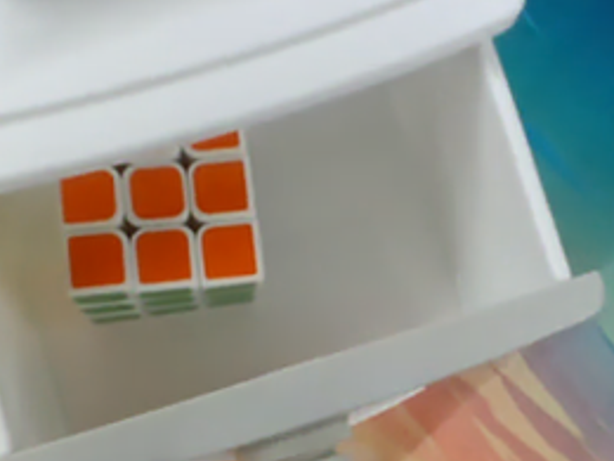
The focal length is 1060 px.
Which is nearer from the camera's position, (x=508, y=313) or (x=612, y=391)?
(x=508, y=313)

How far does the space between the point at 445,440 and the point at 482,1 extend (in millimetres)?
226

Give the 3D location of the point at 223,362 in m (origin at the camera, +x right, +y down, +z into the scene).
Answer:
(-0.028, 0.044, 0.350)

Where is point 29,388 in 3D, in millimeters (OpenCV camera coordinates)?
(-77, 44, 295)

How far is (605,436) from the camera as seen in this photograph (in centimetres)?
45.6

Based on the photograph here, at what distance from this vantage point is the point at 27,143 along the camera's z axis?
0.863ft

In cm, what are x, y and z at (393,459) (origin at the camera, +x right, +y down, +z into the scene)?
(3.7, 9.7, 44.7)

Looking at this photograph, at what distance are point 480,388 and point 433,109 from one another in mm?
161

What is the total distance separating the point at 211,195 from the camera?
0.992ft

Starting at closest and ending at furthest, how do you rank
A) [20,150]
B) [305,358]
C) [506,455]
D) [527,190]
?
[20,150] → [527,190] → [305,358] → [506,455]

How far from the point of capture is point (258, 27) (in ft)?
0.898

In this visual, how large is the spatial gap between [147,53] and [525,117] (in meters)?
0.257

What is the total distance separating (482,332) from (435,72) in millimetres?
93

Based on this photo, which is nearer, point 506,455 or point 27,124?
point 27,124

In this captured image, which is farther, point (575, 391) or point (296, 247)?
point (575, 391)

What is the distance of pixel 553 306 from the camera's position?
0.905 ft

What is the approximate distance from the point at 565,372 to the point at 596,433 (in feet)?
0.096

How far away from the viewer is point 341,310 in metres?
0.361

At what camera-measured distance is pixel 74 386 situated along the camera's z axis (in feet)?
1.108

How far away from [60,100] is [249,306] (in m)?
0.115

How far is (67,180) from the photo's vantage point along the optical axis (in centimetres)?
29.8

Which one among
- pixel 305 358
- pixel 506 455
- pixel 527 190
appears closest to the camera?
pixel 527 190

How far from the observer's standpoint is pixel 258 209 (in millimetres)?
363
